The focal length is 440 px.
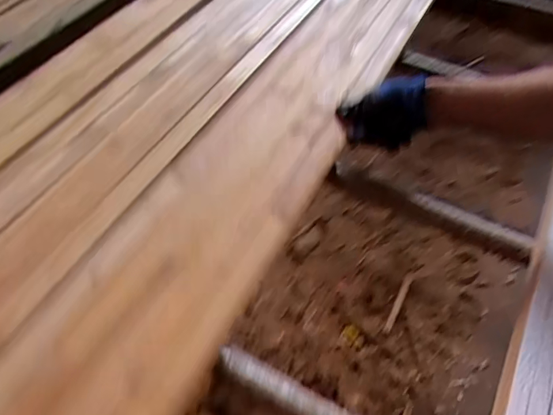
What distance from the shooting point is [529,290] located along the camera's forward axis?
139.8cm

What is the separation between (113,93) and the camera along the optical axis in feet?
2.85

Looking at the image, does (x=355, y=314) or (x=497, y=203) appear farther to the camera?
(x=497, y=203)

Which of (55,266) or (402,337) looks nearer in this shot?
(55,266)

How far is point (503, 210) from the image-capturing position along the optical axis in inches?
66.15

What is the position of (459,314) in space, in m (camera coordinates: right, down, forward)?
(0.579, 0.337, 1.383)

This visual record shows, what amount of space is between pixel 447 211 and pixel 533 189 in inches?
54.86

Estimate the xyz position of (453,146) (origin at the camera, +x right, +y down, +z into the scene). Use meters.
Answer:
(0.682, -0.237, 1.692)

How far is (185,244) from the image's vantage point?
510 millimetres

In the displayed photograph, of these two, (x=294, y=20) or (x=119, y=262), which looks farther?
(x=294, y=20)

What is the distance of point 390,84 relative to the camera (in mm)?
604

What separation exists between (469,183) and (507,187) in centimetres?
16.1

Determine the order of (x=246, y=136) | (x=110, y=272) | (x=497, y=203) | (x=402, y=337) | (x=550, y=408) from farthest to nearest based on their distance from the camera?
(x=497, y=203) > (x=402, y=337) > (x=246, y=136) > (x=110, y=272) > (x=550, y=408)

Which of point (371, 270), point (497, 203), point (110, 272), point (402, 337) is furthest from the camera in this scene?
point (497, 203)

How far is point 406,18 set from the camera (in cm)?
84.6

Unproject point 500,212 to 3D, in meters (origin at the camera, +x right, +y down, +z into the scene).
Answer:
(0.855, 0.019, 1.674)

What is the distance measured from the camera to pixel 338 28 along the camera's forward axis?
0.83m

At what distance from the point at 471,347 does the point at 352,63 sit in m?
0.99

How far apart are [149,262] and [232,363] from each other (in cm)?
14.5

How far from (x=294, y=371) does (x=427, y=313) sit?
0.45 metres

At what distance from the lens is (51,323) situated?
0.45 metres

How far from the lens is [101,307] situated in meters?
0.47

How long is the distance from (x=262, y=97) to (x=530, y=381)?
515 millimetres
